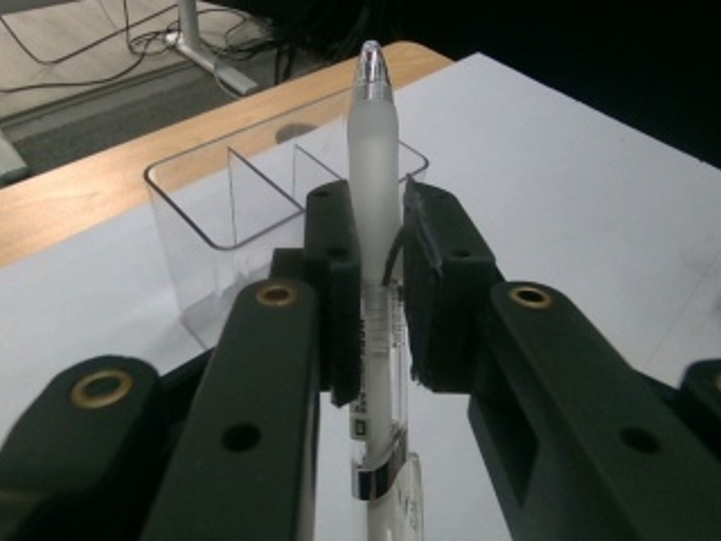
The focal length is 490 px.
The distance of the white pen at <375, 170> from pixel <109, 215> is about 30.4 cm.
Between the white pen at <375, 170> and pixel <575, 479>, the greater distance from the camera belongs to the white pen at <375, 170>.
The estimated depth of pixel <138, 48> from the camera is 173.1 cm.
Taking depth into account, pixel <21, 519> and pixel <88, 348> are 24.2 cm apart.
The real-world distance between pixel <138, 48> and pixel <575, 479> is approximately 204.4 cm.
